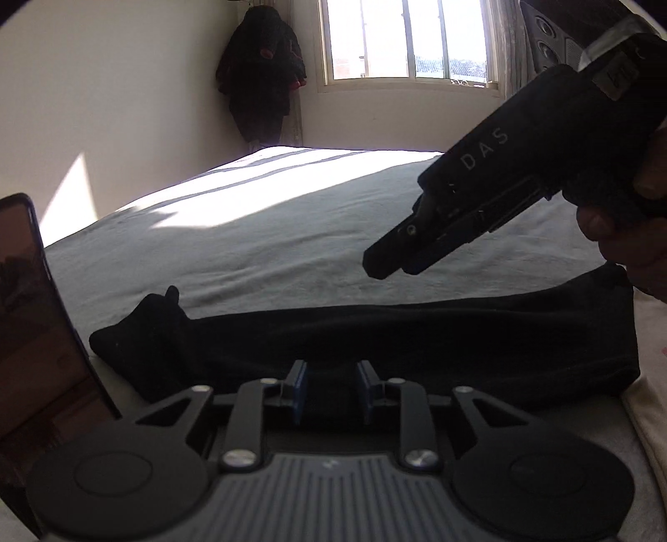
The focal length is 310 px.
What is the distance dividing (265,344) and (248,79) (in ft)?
7.297

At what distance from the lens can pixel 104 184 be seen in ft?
3.713

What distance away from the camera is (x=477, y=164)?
9.1cm

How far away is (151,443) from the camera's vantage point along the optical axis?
6.3 cm

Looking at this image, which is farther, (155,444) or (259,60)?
(259,60)

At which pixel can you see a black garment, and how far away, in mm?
(375, 346), 195 mm

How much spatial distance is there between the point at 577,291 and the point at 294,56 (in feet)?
7.830

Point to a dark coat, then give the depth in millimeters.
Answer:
[262,75], 1738 millimeters

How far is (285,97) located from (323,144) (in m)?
0.552

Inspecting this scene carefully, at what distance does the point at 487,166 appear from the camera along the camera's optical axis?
8.9cm

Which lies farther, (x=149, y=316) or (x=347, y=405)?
(x=149, y=316)

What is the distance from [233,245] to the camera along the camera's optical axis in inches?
14.95

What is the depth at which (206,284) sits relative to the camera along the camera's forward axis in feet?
0.965

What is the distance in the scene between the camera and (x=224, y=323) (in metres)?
0.231

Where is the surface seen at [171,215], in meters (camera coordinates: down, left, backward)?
(-0.156, 0.318, -0.549)

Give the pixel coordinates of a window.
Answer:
(404, 37)

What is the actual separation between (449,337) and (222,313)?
177 millimetres

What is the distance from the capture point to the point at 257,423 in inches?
3.05

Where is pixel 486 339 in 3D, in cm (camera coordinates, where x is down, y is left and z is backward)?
(3.0, -10.4, -18.8)

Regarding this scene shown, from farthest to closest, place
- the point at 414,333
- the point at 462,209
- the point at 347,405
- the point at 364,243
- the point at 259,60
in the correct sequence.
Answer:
the point at 259,60, the point at 364,243, the point at 414,333, the point at 347,405, the point at 462,209
